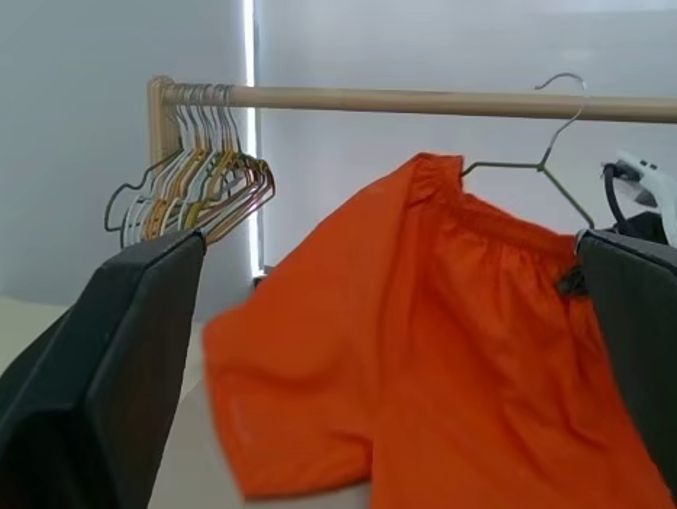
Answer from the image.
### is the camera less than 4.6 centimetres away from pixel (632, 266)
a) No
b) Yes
a

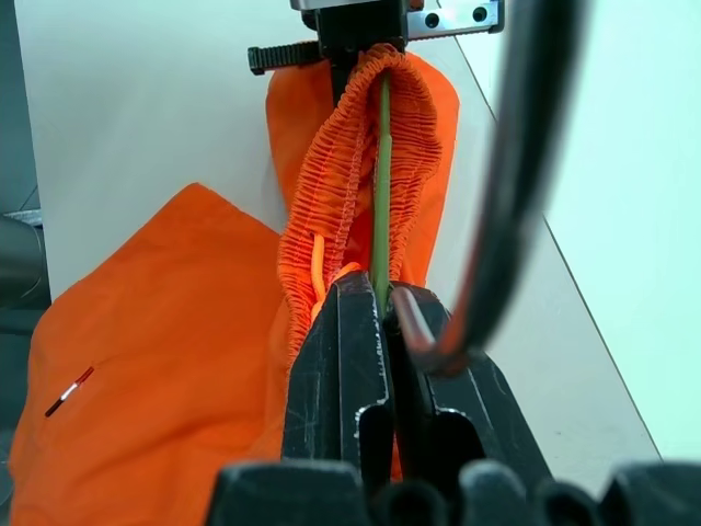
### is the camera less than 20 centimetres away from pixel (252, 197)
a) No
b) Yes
a

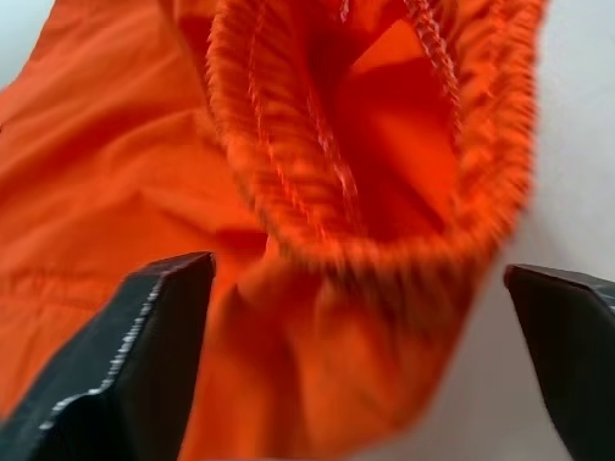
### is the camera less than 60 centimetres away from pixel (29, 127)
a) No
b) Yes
b

